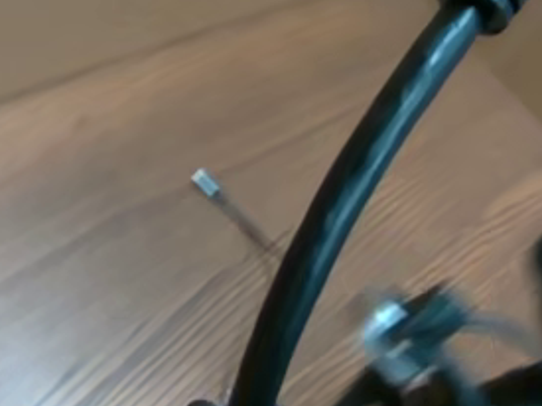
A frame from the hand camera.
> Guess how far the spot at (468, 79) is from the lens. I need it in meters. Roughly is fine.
About 0.96 meters.
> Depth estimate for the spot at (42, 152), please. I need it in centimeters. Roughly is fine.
About 60 centimeters.
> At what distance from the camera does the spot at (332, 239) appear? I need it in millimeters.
About 89 millimeters.
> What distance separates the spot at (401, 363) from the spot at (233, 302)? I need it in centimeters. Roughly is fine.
About 31 centimeters.
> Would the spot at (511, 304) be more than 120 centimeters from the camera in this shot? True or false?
False.
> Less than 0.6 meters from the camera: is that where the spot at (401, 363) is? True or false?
True.
